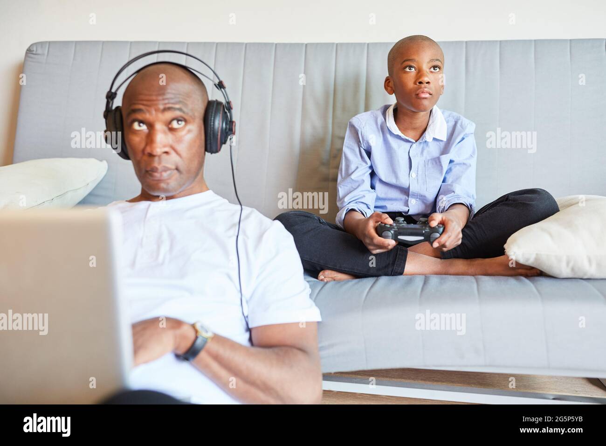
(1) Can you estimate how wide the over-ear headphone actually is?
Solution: 0.21 metres
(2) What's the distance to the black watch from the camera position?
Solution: 1.10 metres
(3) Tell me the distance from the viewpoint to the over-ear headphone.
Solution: 1.35 metres
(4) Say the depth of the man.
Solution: 1.24 metres
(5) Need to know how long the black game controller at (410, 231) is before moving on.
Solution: 0.14 metres
